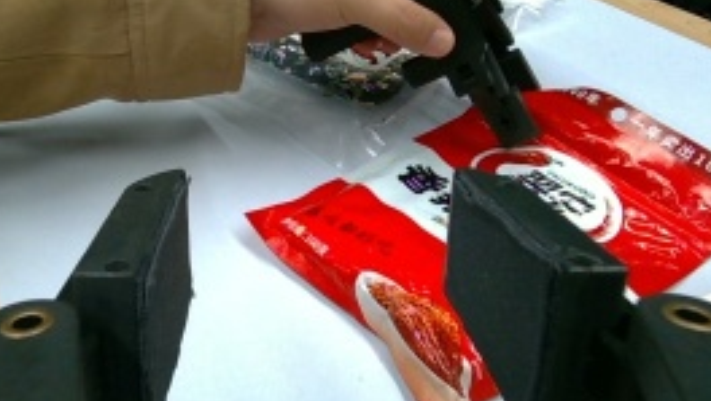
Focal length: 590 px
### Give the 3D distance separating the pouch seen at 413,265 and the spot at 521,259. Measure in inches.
7.9 in

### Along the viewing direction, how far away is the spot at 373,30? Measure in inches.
13.6 in

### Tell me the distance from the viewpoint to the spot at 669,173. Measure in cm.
34.7 cm

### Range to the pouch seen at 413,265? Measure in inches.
11.2 in

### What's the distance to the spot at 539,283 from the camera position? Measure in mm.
79 mm

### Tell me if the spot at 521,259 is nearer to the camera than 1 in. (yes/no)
No

